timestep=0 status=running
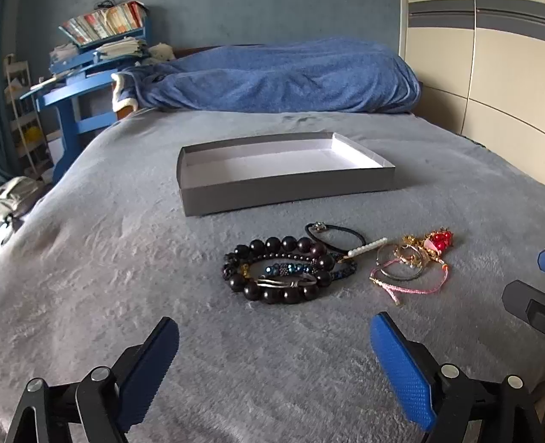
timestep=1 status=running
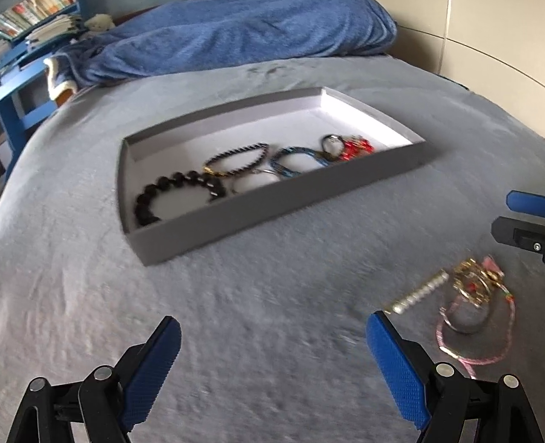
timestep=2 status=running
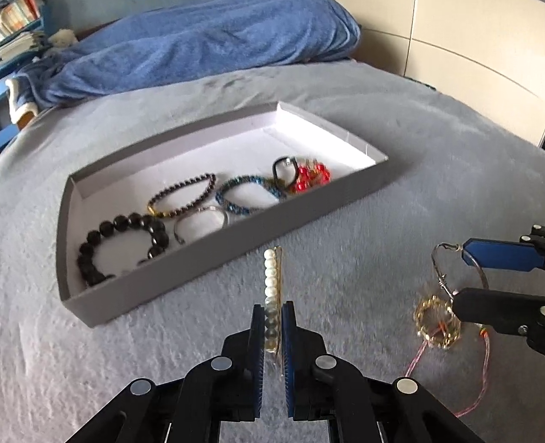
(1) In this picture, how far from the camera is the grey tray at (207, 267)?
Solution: roughly 6.8 inches
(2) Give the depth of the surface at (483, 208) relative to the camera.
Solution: roughly 9.4 inches
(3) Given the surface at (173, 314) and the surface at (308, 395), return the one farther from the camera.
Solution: the surface at (173, 314)
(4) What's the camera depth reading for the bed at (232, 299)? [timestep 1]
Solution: roughly 6.2 inches
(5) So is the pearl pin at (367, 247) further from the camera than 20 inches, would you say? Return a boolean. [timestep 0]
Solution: false
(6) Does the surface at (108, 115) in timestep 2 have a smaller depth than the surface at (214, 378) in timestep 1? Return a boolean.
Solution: false
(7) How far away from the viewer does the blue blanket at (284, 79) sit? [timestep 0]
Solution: roughly 39.7 inches
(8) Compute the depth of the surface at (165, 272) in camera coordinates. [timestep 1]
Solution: roughly 6.9 inches
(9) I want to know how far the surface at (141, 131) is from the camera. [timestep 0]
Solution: roughly 27.2 inches
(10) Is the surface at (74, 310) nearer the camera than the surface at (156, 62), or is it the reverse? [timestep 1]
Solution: the surface at (74, 310)
